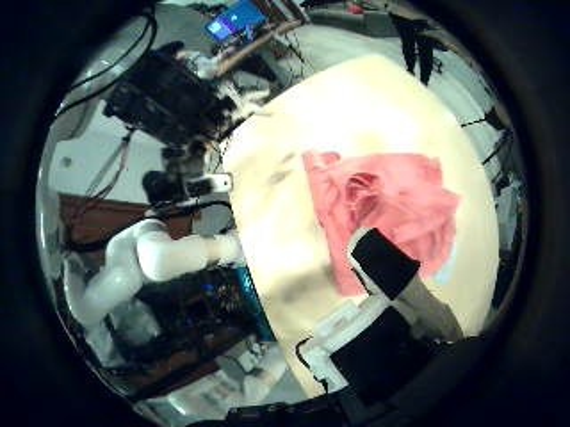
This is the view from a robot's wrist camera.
What depth would a depth sensor at the camera report for the point at (264, 273)? (Unit: cm) Format: JSON
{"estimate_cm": 35.8}

need distance the point at (317, 303) to the point at (244, 166)
(Unit: cm) Format: JSON
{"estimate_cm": 45.5}

The point at (317, 303) is how far from the camera? (Unit: cm) Format: JSON
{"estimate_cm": 27.8}

Which is closest to the camera between the point at (314, 127) and the point at (260, 321)? Format: JSON
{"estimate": "point at (314, 127)"}

